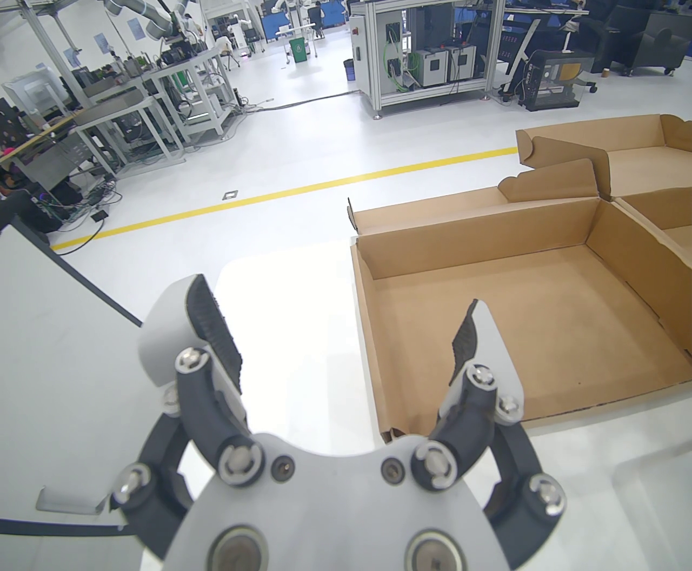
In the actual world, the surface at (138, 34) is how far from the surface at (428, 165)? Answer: 5.398m
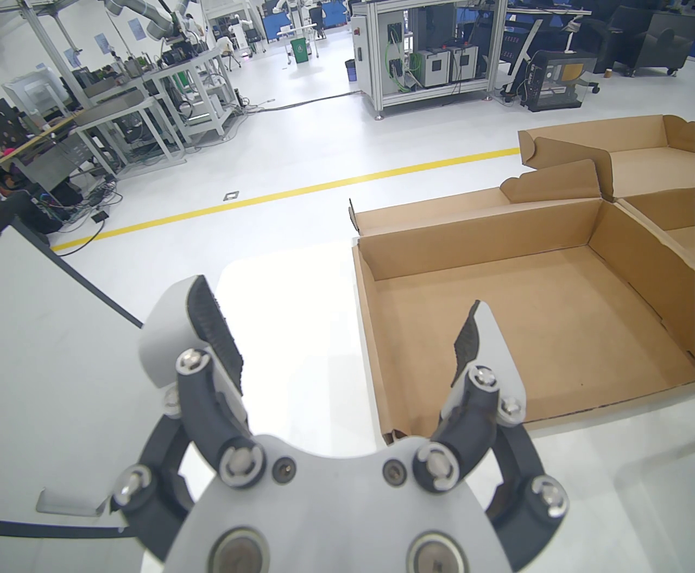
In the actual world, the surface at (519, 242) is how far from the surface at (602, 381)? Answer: 0.183m
